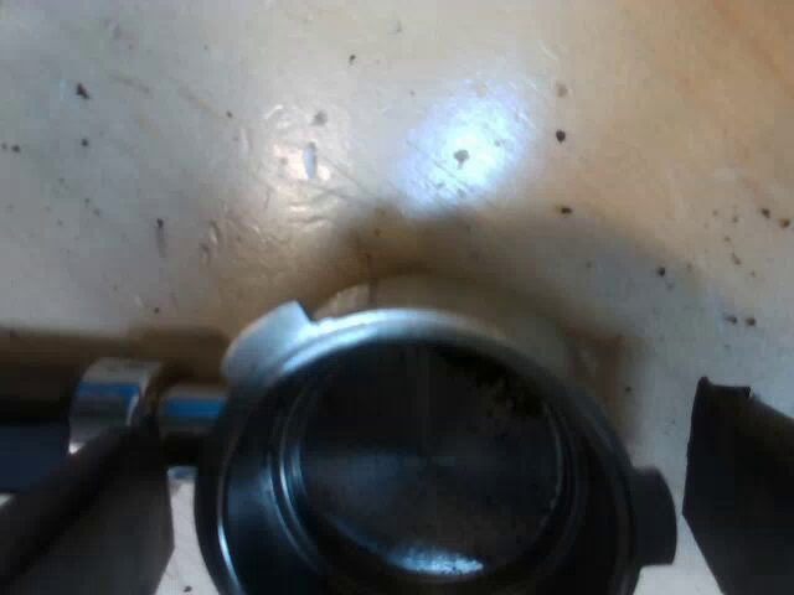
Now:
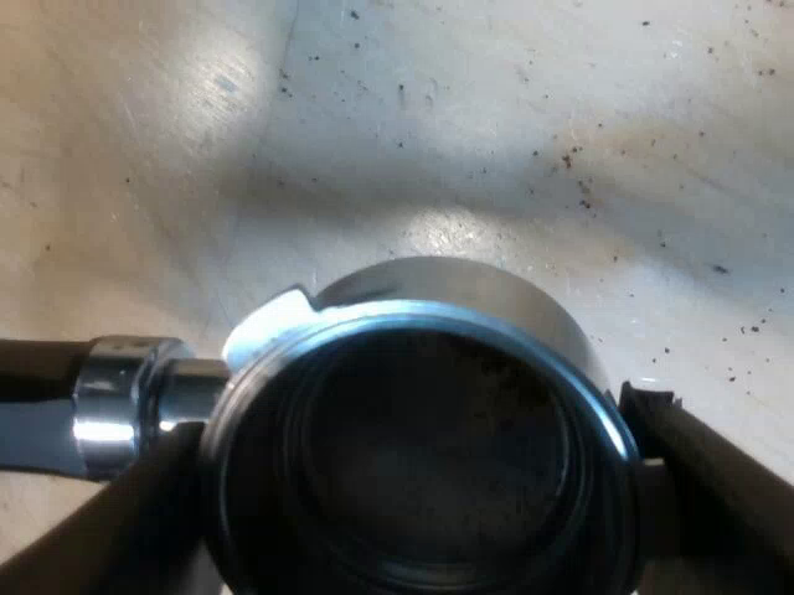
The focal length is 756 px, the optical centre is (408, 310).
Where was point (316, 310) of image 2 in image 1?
moved
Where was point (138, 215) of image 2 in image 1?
out of view
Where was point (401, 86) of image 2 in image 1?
[160, 220]
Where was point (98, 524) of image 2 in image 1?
on the gripper
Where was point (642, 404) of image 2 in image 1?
on the gripper
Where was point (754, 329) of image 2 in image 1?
out of view
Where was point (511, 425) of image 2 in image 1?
moved
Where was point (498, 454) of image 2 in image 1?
moved
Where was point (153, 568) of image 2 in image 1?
on the gripper
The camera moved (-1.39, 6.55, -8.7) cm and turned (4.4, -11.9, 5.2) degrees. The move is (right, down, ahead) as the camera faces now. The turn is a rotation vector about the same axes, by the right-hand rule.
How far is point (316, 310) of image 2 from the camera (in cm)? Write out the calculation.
Same point in image 1: it moved, so can't triangulate
Depth ≈ 10.1 cm
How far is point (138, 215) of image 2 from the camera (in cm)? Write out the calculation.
Same point in image 1: out of view, so can't triangulate
Depth ≈ 27.8 cm
